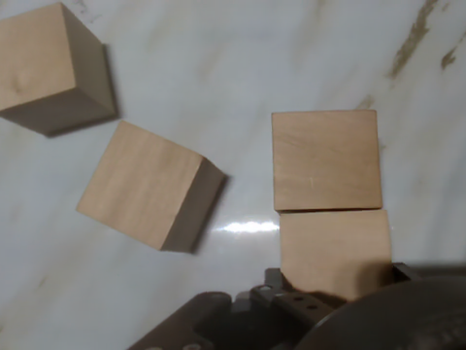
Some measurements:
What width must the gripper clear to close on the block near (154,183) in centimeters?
6.3 centimeters

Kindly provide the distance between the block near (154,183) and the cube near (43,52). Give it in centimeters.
9.3 centimeters

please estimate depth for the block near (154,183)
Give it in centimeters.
21.3 centimeters

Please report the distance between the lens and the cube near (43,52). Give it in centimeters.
23.0 centimeters

